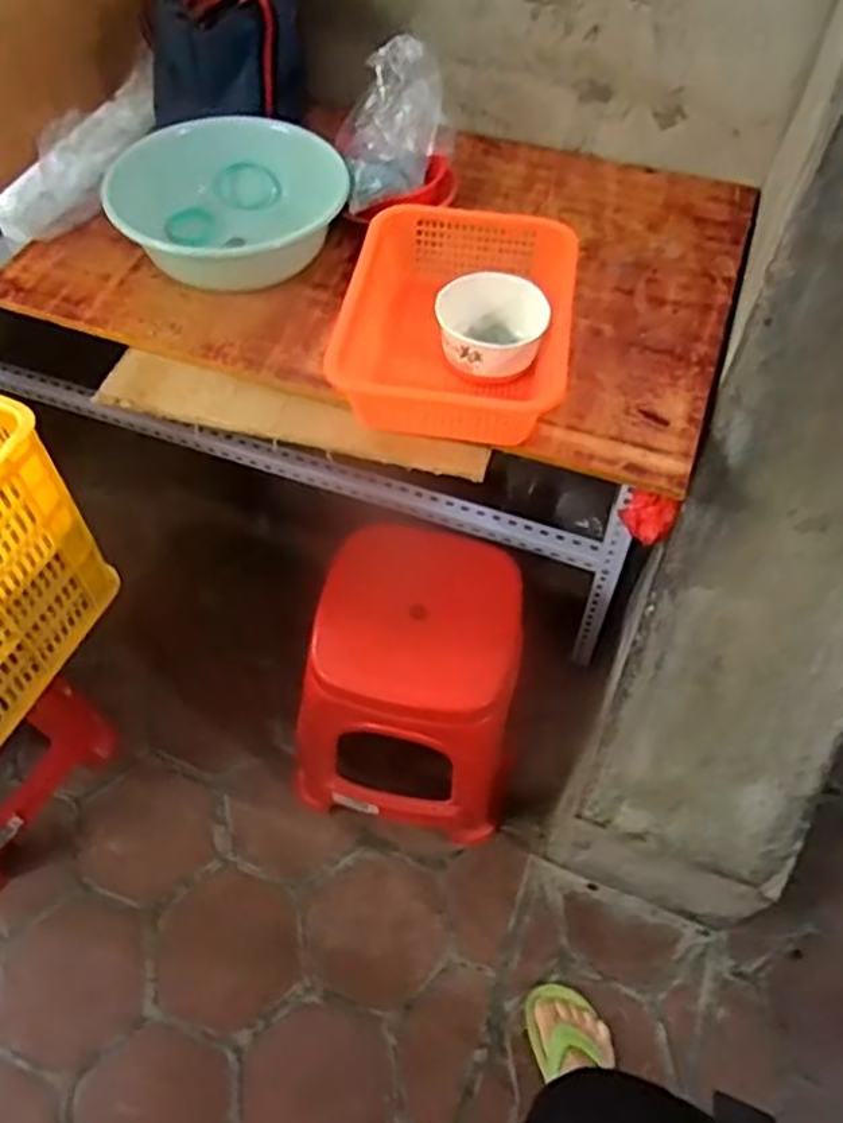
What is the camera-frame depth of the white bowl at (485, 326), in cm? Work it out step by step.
Edges: (435, 319), (551, 319)
Real span across the view ≈ 13.7 cm
Span in pixels = 551 - 435 = 116 px
Focal length ≈ 800 px
Distance = focal length × real span / span in pixels = 800 × 13.7 / 116 = 94.5 cm
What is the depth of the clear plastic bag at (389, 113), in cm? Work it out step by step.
Edges: (413, 36), (353, 215)
Real span across the view ≈ 25.0 cm
Span in pixels = √((413 - 353)² + (215 - 36)²) = 189 px
Distance = focal length × real span / span in pixels = 800 × 25.0 / 189 = 105.8 cm
